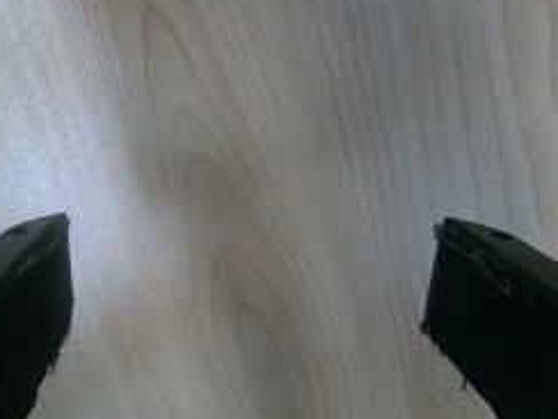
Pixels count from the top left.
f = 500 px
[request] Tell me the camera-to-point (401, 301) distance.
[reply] About 17 cm.
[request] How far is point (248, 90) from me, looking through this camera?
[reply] About 15 cm.
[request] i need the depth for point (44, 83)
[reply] About 14 cm.
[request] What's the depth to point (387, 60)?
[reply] About 16 cm.
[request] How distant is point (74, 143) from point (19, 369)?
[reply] About 9 cm.
